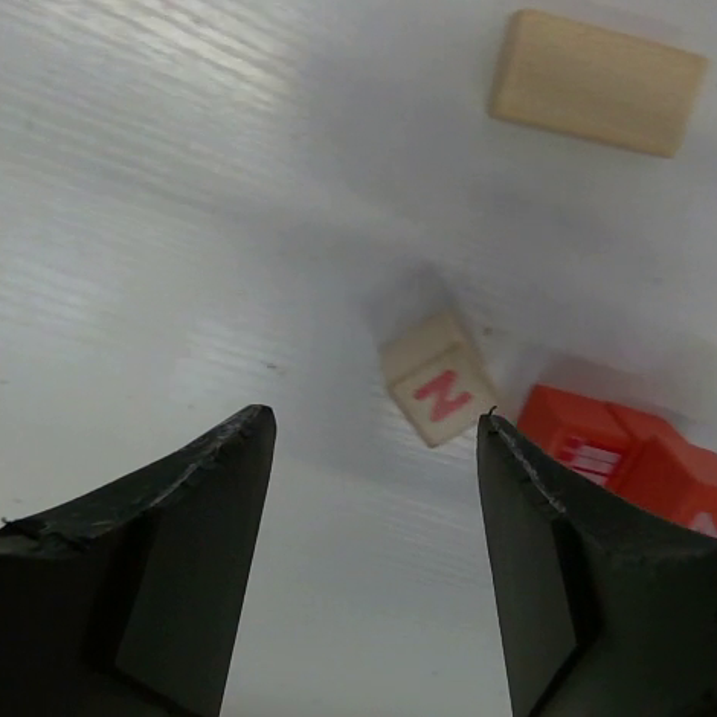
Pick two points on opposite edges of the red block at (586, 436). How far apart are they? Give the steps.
Physical size ≈ 3.9 cm
Edge pixels: (525, 405), (624, 455)
Apparent size = sqrt((624 - 525)^2 + (455 - 405)^2) = 111 px
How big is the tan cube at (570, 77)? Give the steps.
Physical size ≈ 6.0 cm
Edge pixels: (499, 59), (691, 110)
Apparent size = sqrt((691 - 499)^2 + (110 - 59)^2) = 199 px
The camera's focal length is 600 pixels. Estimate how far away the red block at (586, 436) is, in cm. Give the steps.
Depth = focal length * physical size / apparent size = 600 * 3.9 / 111 = 21.1 cm
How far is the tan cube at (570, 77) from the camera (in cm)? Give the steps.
Depth = focal length * physical size / apparent size = 600 * 6.0 / 199 = 18.1 cm
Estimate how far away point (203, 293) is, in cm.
20.2
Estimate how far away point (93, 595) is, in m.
0.065
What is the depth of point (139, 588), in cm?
7.6
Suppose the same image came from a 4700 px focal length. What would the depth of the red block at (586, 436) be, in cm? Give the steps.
Depth = focal length * physical size / apparent size = 4700 * 3.9 / 111 = 165.1 cm
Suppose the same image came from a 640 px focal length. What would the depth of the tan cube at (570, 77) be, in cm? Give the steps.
Depth = focal length * physical size / apparent size = 640 * 6.0 / 199 = 19.3 cm
